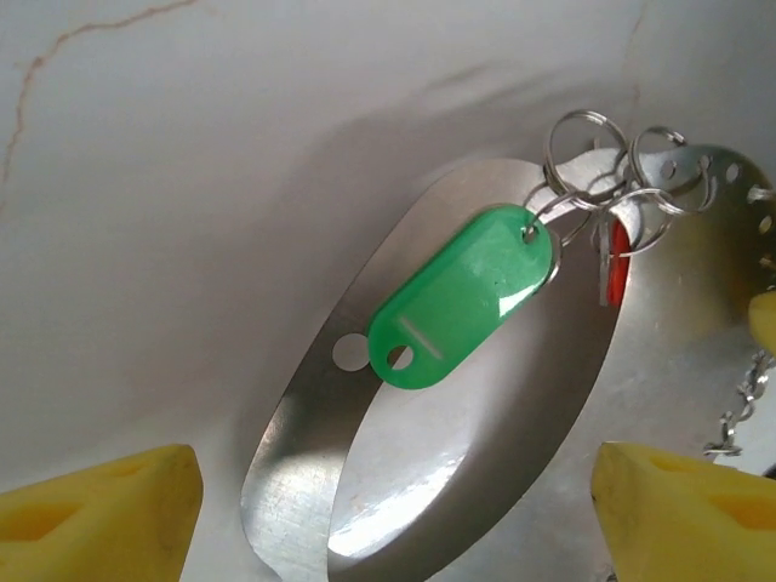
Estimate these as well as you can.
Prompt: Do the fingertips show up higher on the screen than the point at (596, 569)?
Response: Yes.

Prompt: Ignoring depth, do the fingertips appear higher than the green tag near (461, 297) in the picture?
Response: No.

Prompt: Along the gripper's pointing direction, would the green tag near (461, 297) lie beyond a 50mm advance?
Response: No.

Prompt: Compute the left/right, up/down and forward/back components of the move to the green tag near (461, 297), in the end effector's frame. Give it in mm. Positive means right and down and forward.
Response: 15, -24, 28

